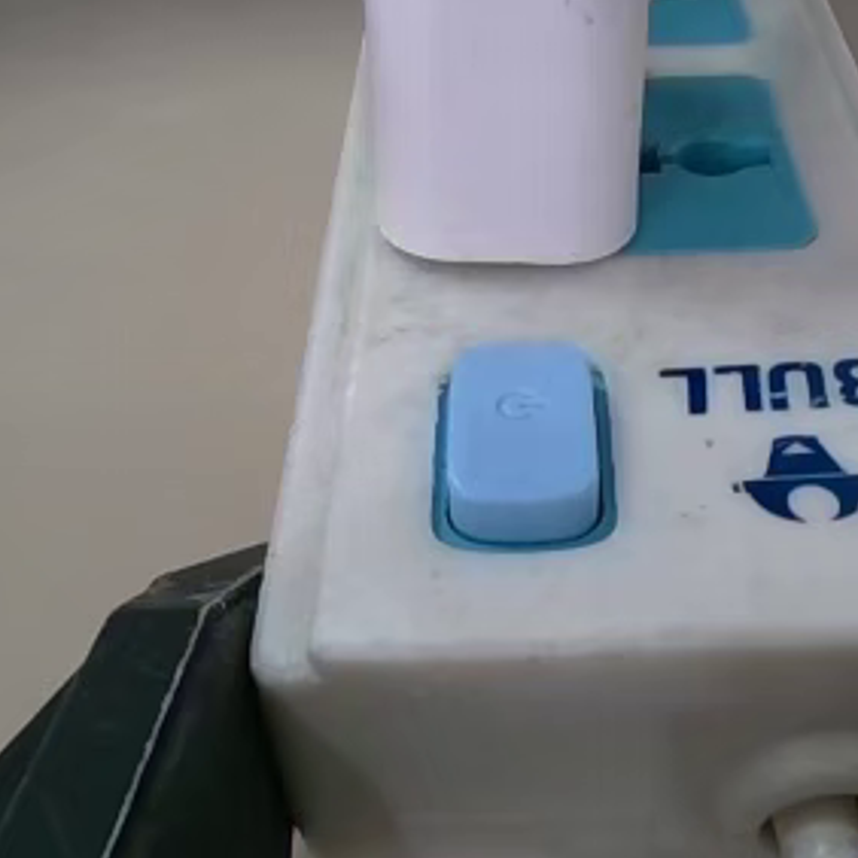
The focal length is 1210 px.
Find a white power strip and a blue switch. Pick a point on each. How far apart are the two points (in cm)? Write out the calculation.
White power strip: pixel (823, 591), depth ≈ 7.8 cm
Blue switch: pixel (518, 436), depth ≈ 8.5 cm
Gap in the image plane ≈ 2.3 cm
Depth gap = 8.5 − 7.8 = 0.7 cm
Distance = √(gap in the image plane² + depth gap²) = √(2.3² + 0.7²) = 2.4 cm
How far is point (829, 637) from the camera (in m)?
0.076
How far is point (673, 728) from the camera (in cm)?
8.0
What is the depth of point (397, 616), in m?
0.077
